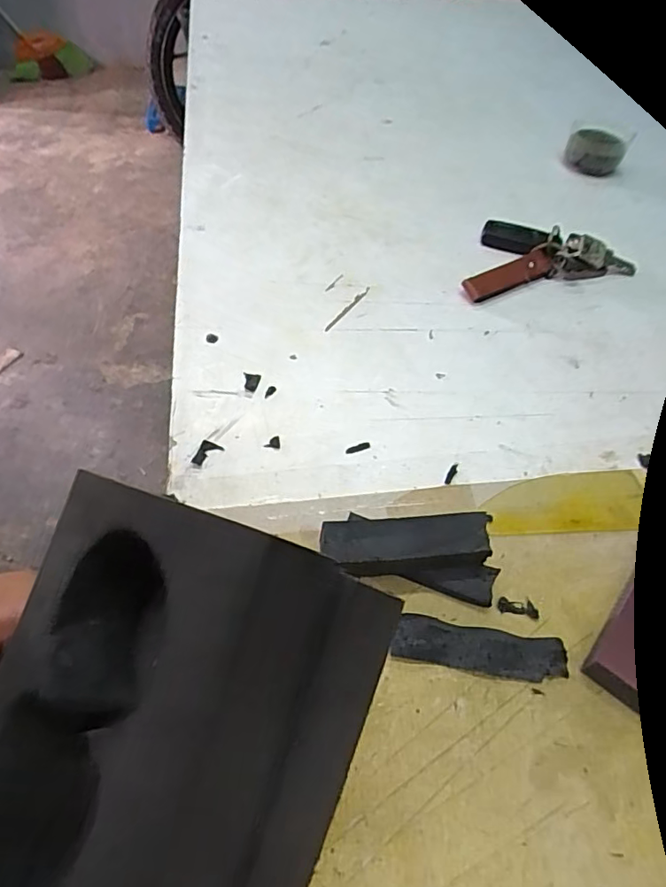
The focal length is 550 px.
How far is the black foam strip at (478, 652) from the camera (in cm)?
26.1
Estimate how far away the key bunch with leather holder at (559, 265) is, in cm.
45.8
